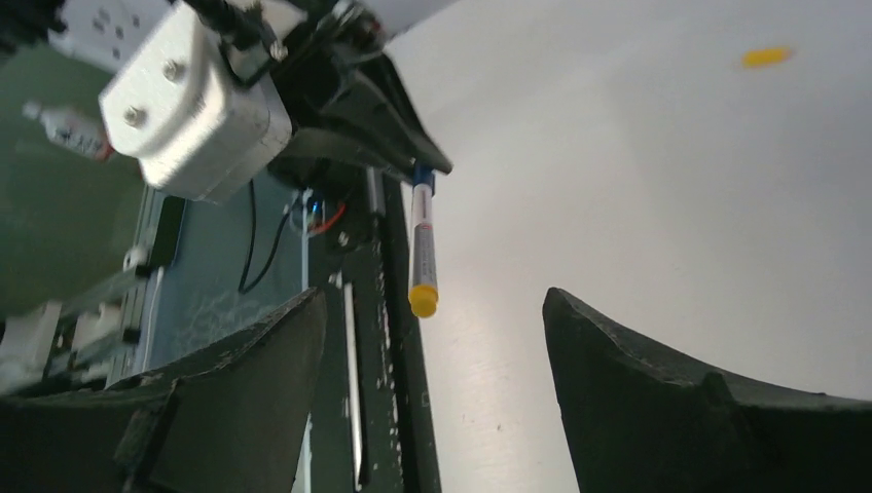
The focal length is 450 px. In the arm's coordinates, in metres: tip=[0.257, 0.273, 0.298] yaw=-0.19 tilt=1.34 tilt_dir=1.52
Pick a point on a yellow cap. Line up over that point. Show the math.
Yellow cap: at (422, 293)
Where the gripper would land: (443, 300)
Offset right in the picture ~ -0.007 m
Offset up in the picture ~ 0.003 m
Picture right, in the arm's axes = (cos(yaw), sin(yaw)) = (cos(-0.19), sin(-0.19)) = (0.982, -0.189)
Picture up, in the arm's axes = (-sin(yaw), cos(yaw)) = (0.189, 0.982)
Move = offset right * picture right + offset up * picture up = -0.007 * (0.982, -0.189) + 0.003 * (0.189, 0.982) = (-0.006, 0.004) m
Target = tip + move = (0.257, 0.273) + (-0.006, 0.004) = (0.251, 0.277) m
Distance to move = sqrt((-0.006)**2 + 0.004**2) = 0.007 m
Lined up already (within 0.02 m)? 0.007 < 0.02, so yes
